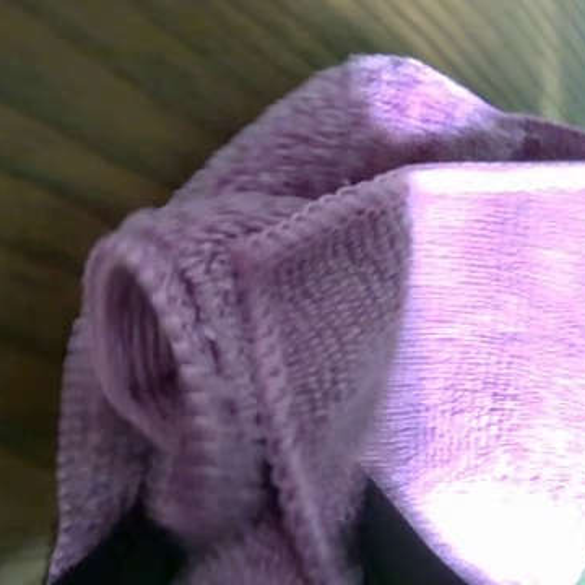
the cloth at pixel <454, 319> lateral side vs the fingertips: Right
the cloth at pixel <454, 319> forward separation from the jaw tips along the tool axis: 2.5 cm
